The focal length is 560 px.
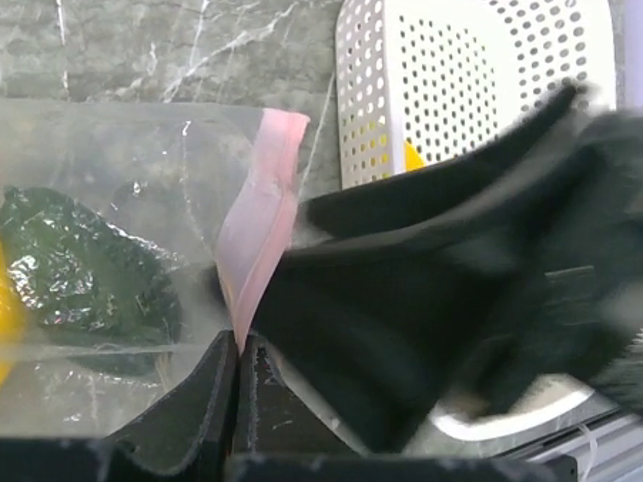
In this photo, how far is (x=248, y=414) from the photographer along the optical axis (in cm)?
8.9

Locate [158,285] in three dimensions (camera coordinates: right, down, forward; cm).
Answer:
(-10.0, 2.8, 33.4)

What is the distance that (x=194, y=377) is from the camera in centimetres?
10.5

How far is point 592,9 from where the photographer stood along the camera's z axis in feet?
1.549

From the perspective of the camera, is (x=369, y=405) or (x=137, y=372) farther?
(x=137, y=372)

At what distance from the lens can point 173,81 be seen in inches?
13.69

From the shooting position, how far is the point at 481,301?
142 millimetres

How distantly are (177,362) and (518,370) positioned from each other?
0.780 feet

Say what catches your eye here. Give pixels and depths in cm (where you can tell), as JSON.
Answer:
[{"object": "white basket", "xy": [484, 49], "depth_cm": 51.2}, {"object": "pink zipper strip", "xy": [258, 227]}]

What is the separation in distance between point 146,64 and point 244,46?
0.236 feet

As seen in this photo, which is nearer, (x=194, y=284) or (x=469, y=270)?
(x=469, y=270)

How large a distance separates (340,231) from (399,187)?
0.107 ft

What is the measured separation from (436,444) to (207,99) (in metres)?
0.334

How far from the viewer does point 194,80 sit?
1.169 feet

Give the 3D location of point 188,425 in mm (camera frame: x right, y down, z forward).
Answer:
(-20, 28, 82)

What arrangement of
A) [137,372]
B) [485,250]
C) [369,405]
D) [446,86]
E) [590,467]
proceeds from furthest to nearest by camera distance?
[590,467] > [446,86] > [137,372] > [369,405] > [485,250]

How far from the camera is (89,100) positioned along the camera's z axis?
1.040 feet

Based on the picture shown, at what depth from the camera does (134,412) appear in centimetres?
32.5
